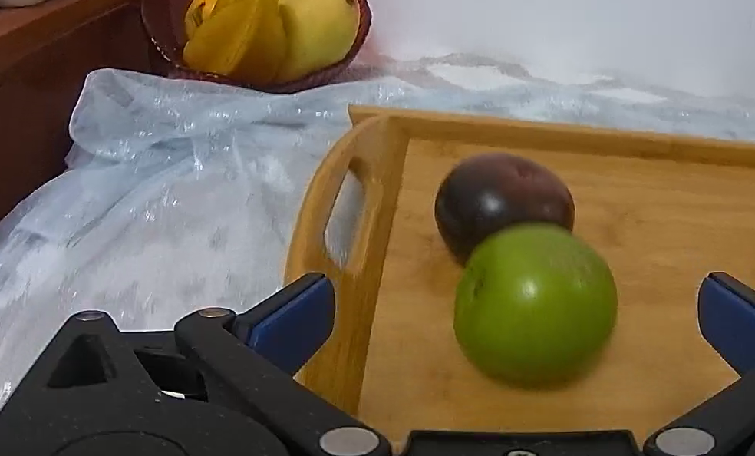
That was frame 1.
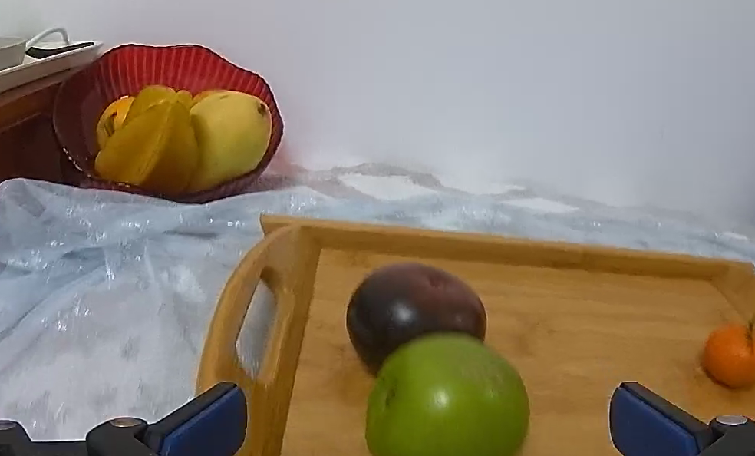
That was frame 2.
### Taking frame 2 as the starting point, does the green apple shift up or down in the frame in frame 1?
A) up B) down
A)

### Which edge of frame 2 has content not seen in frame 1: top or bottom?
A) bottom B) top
B)

